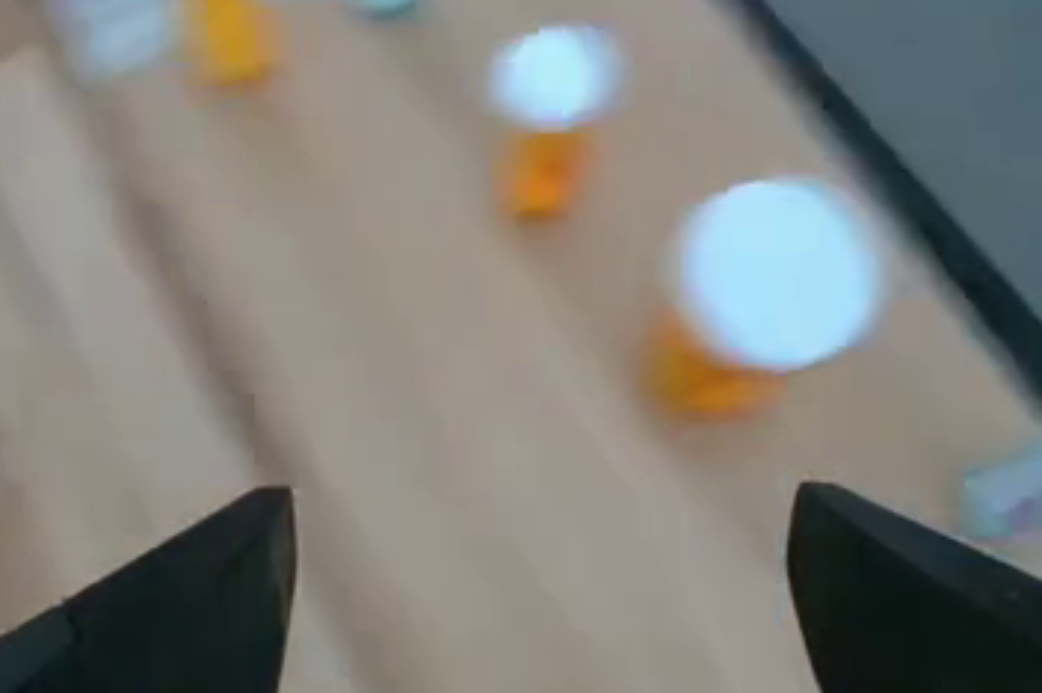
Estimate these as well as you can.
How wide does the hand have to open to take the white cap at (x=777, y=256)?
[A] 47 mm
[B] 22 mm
[A] 47 mm
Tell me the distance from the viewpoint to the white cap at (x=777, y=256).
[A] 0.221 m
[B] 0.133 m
[A] 0.221 m
